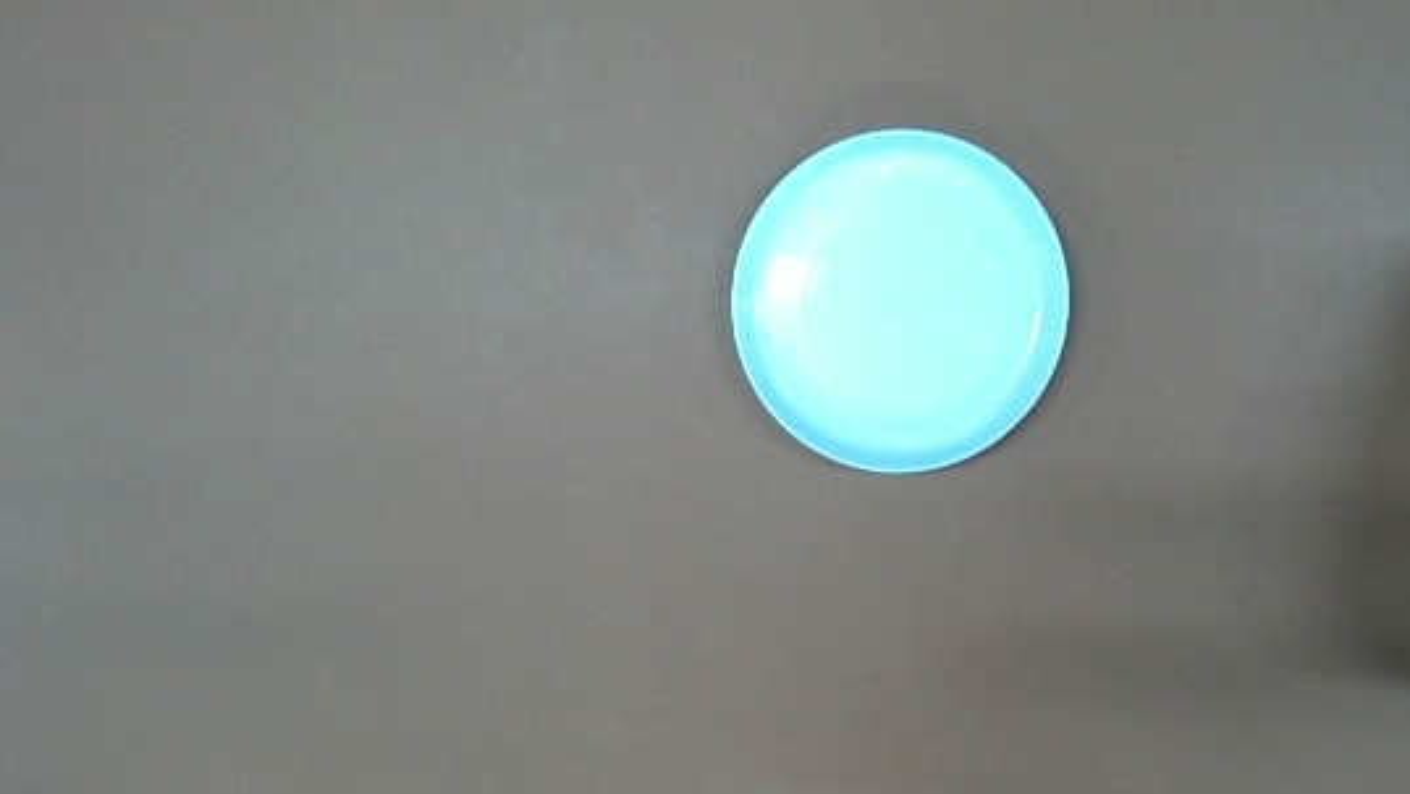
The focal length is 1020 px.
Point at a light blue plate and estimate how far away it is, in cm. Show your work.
Location: (900, 273)
Opposite edges: (900, 132), (900, 472)
Size in the image = 472 - 132 = 340 px
Actual size ≈ 18.5 cm
Distance = focal length × actual size / size in the image = 1020 × 18.5 / 340 = 55.5 cm
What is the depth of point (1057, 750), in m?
0.614
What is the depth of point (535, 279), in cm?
58.8
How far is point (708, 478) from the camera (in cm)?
60.1
